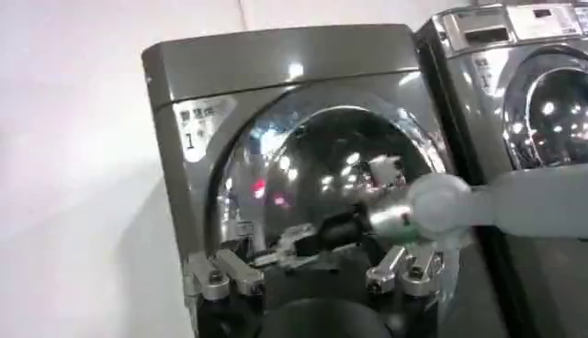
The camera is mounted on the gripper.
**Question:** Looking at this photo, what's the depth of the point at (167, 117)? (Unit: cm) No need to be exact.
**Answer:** ~58 centimeters

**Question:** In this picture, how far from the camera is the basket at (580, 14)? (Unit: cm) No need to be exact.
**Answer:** can't see any basket

